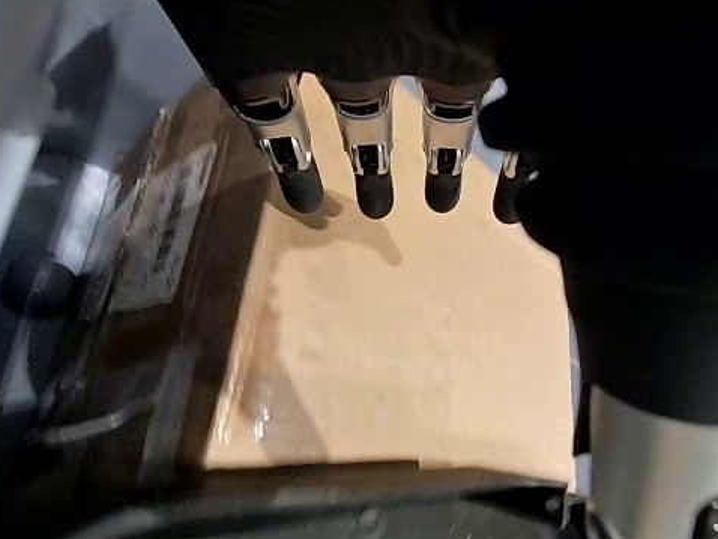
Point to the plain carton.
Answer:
[403,356]

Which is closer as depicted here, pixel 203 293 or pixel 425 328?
pixel 203 293

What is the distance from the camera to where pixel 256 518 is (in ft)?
0.382

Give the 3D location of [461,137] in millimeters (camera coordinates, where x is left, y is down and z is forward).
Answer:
(-31, -39, 144)

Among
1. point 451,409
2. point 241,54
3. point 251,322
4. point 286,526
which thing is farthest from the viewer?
point 451,409

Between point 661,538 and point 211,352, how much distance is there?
13.3 centimetres

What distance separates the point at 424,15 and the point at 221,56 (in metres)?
0.040

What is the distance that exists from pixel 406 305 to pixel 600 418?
155mm

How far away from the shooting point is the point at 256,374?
0.515 ft

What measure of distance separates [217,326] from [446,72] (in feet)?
0.367

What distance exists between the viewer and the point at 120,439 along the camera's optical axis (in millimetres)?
166

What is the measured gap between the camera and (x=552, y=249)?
6.2 centimetres

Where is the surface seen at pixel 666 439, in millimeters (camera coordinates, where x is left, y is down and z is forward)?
(-43, 23, 60)

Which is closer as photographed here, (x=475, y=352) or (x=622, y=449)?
(x=622, y=449)

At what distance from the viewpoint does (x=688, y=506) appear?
2.45 inches

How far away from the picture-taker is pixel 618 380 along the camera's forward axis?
0.204ft

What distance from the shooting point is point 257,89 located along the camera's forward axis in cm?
10.3

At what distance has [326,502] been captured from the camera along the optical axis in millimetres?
132
